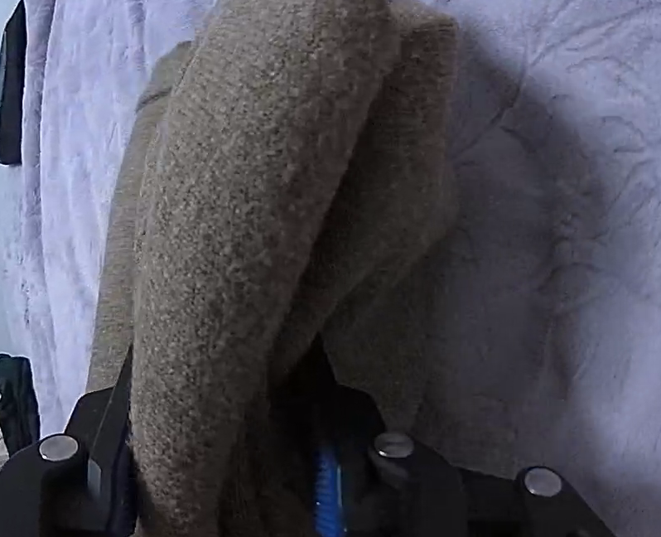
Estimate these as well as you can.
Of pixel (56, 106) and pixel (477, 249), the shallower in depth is pixel (477, 249).
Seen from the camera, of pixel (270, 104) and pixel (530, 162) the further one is pixel (530, 162).
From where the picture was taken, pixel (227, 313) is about 7.6 cm away.
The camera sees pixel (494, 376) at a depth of 14.0 cm.
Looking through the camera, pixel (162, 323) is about 7.7 cm away.
